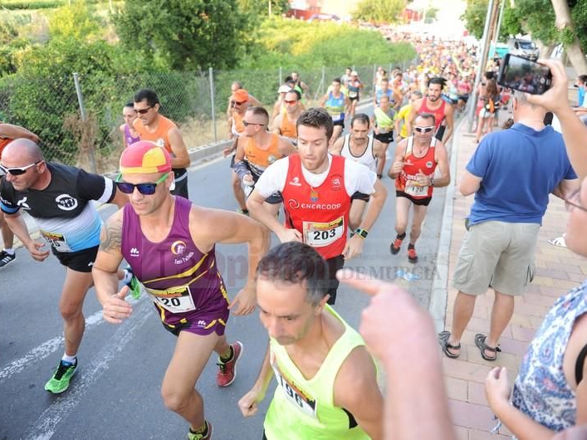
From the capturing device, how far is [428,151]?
5.06 m

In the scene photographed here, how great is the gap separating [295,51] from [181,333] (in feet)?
115

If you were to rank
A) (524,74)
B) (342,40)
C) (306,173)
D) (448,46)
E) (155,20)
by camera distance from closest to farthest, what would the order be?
(524,74) < (306,173) < (155,20) < (342,40) < (448,46)

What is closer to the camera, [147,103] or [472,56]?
[147,103]

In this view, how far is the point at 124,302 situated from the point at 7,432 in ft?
5.11

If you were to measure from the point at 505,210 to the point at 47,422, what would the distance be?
12.1ft

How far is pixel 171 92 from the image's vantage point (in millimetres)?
11733

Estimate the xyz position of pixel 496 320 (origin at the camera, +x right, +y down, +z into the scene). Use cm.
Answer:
(166, 83, 347)

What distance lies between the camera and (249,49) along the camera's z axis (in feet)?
65.7

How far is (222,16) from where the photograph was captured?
16.8 meters

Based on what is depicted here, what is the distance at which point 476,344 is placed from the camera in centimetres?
374

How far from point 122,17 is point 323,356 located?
56.7 feet

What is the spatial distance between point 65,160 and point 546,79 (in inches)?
365

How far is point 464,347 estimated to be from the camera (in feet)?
12.3

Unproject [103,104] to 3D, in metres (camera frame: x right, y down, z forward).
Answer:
(-4.66, -2.84, 10.22)

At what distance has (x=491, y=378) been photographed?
153 cm

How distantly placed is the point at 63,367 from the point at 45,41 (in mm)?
27423

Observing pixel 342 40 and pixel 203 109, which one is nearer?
pixel 203 109

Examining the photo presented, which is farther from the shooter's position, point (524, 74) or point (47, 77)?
point (47, 77)

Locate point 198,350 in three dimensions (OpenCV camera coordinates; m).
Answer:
(-0.58, 0.79, 2.54)

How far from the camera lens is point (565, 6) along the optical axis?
484 inches

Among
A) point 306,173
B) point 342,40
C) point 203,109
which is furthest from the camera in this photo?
point 342,40

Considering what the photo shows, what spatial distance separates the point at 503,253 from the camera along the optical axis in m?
3.30
